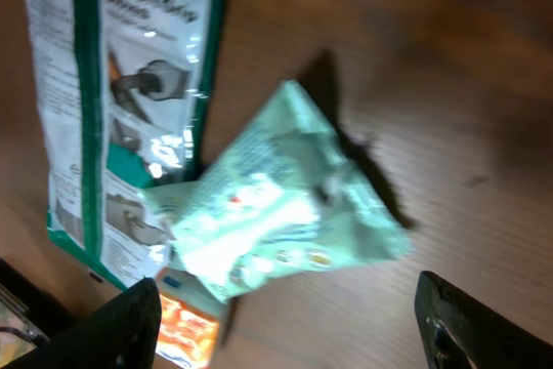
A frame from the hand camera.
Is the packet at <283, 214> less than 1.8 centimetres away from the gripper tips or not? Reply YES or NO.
NO
